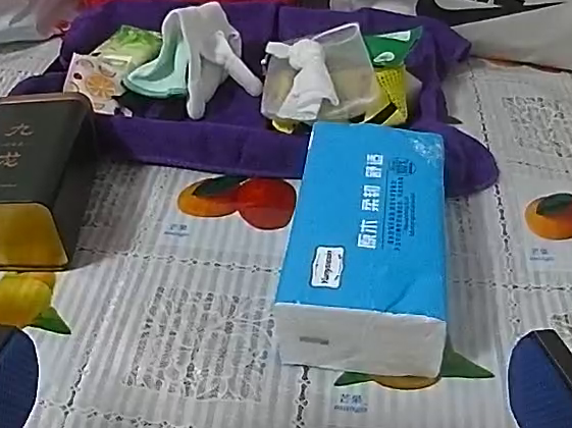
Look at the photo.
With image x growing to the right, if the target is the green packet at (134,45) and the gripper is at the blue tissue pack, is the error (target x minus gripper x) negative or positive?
negative

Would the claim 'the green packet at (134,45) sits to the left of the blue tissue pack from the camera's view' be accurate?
yes

